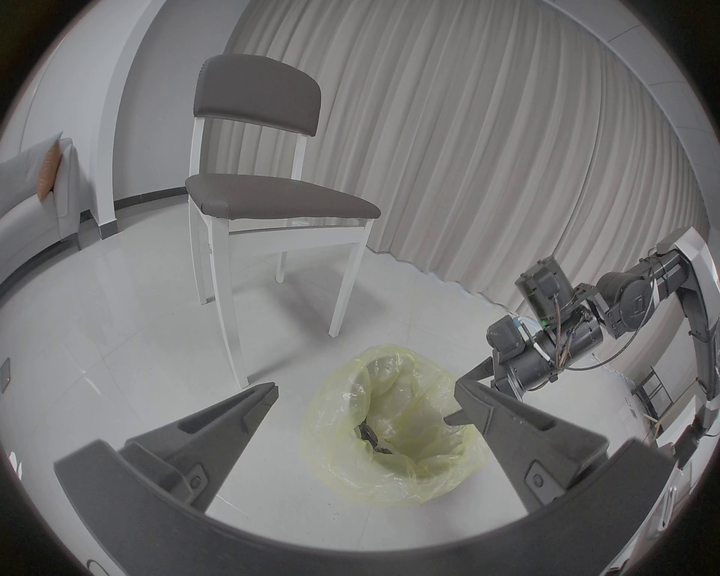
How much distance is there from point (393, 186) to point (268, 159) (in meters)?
1.114

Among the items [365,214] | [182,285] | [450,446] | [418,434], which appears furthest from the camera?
[182,285]

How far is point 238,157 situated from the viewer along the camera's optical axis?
4.842 ft

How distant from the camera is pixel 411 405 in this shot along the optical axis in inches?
14.51

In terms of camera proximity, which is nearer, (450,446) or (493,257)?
(450,446)

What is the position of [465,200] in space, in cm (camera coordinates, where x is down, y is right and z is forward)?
(-59.4, 71.9, 115.9)

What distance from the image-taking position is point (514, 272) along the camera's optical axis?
1189 millimetres

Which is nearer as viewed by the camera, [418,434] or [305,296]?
[418,434]

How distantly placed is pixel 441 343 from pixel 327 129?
5.345 feet

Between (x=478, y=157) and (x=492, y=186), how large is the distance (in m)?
0.209

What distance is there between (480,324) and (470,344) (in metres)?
0.267

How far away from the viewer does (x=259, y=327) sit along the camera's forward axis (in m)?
0.640

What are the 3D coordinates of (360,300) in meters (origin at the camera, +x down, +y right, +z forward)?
(0.060, 0.003, 0.948)

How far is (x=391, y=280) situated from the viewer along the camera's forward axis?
121.7cm

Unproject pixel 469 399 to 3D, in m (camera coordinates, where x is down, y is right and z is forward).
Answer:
(0.049, 0.049, 0.072)

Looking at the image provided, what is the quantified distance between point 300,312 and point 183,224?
123.6 centimetres

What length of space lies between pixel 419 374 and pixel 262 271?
0.862 metres

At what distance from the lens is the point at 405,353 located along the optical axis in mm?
369

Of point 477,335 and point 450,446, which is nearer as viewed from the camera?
point 450,446

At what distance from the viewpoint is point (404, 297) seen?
108.1cm

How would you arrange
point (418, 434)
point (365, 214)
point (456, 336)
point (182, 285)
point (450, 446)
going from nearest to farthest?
point (450, 446)
point (418, 434)
point (365, 214)
point (182, 285)
point (456, 336)

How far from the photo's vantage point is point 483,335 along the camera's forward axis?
3.228 ft

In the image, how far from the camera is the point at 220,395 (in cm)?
40.8
